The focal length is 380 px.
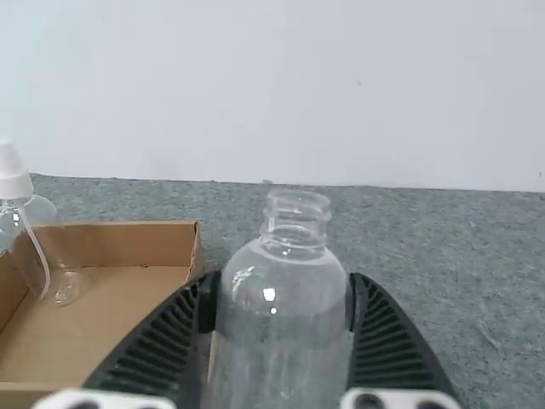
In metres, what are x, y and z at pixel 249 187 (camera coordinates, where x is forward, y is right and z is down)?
(0.484, -0.040, -0.023)

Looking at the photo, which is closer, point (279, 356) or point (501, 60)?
point (279, 356)

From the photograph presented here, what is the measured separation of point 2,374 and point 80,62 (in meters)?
0.309

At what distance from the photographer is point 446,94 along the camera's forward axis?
16.44 inches

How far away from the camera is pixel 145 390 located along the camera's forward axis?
79 mm

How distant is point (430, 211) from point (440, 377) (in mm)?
392

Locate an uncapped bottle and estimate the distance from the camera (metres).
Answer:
(281,256), 0.118 metres

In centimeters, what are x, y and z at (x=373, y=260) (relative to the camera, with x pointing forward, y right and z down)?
(38.1, 9.2, 5.4)

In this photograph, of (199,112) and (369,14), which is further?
(199,112)

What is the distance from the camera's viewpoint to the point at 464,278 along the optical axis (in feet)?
1.192

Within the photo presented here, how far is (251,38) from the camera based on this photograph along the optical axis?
39.2 centimetres

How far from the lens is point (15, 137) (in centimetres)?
47.1

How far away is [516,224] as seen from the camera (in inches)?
16.92

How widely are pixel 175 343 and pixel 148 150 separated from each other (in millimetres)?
418

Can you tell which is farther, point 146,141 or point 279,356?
point 146,141

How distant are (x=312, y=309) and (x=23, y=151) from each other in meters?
0.504

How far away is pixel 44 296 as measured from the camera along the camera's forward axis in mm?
336

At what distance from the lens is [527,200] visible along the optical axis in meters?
0.465
